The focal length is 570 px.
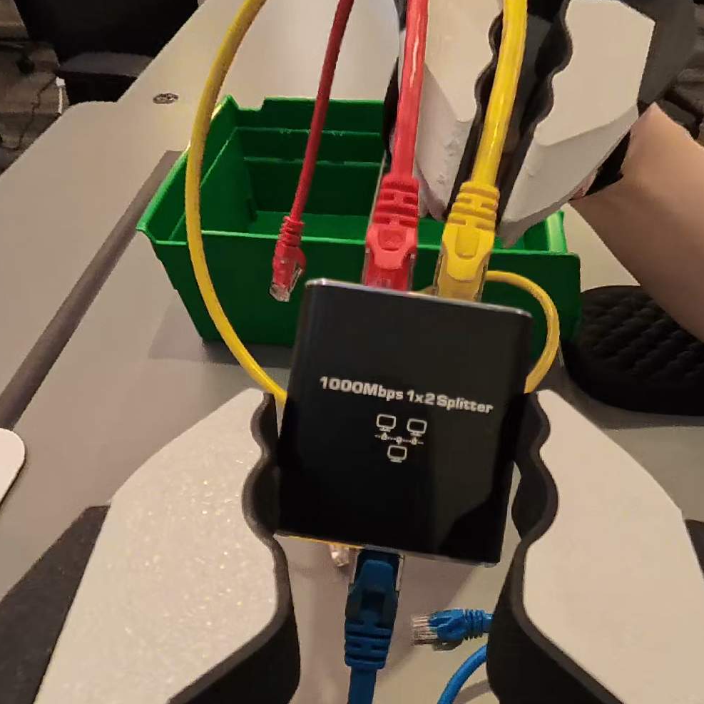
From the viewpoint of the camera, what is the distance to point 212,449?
104 mm

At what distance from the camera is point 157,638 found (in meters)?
0.07

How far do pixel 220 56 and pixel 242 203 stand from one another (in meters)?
0.34

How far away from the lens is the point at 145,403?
422 millimetres

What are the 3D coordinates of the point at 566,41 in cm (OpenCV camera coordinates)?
(6.1, -8.5, 17.0)

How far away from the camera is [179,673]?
0.06 meters

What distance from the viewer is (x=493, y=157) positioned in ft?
0.46

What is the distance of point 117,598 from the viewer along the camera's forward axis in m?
0.07

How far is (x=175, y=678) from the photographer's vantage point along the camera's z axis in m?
0.06

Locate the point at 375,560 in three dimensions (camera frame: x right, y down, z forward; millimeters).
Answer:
(6, 48, 125)

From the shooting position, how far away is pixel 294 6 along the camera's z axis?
3.816 feet

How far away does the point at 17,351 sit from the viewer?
469mm

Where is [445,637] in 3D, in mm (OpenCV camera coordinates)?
(49, 150, 278)
